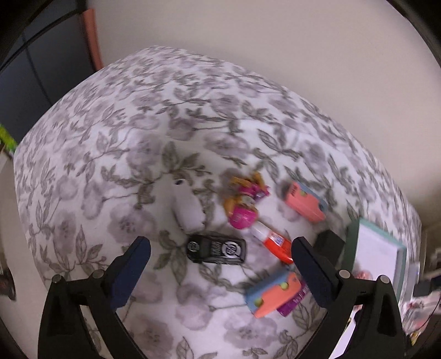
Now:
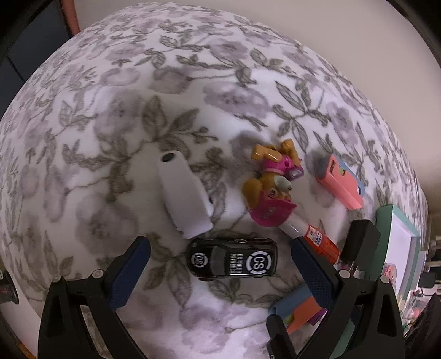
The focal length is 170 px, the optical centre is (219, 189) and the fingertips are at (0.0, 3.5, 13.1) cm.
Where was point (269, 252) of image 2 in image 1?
[238, 243]
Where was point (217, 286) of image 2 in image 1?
[204, 269]
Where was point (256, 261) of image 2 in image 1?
[229, 248]
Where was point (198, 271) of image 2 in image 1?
[192, 254]
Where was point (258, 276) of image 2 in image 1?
[232, 261]
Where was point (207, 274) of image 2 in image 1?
[198, 257]
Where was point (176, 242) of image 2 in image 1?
[179, 236]
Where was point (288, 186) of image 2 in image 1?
[252, 202]
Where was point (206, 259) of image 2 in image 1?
[198, 246]
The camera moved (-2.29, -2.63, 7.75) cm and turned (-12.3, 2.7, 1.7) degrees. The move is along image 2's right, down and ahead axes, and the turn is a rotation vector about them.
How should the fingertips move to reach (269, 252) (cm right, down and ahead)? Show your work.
In image 1: (238, 243)
Lens distortion: small
Corrected for the turn = (238, 243) rotated by (12.3, -2.7, -1.7) degrees = (230, 204)
Parallax in y = 204 - 252 = -48 px
Pixels from centre = 204 - 189 = 15 px
Depth = (focal length × move down - pixels from centre × move ahead) / parallax = (170 × (-2.63) - 15 × 7.75) / (-48) = (-447.1 - 116.25) / (-48) = -563.35 / (-48) = 11.7 cm
Right of the camera ≈ 3.7 cm
Down from the camera ≈ 4.7 cm
Offset = (right, down, depth) - fingertips = (3.7, 4.7, 11.7) - (0.0, 3.5, 13.1) = (3.7, 1.2, -1.4) cm
Is that point where the fingertips would close? maybe
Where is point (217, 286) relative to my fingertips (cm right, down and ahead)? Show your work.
In image 1: (204, 269)
Lens distortion: significant, but it mostly cancels in the depth
Corrected for the turn = (204, 269) rotated by (12.3, -2.7, -1.7) degrees = (199, 229)
Parallax in y = 229 - 286 = -57 px
Pixels from centre = 229 - 189 = 40 px
Depth = (focal length × move down - pixels from centre × move ahead) / parallax = (170 × (-2.63) - 40 × 7.75) / (-57) = (-447.1 - 310) / (-57) = -757.1 / (-57) = 13.3 cm
Right of the camera ≈ -0.2 cm
Down from the camera ≈ 8.5 cm
Offset = (right, down, depth) - fingertips = (-0.2, 8.5, 13.3) - (0.0, 3.5, 13.1) = (-0.2, 5.0, 0.2) cm
Is that point where the fingertips would close? no
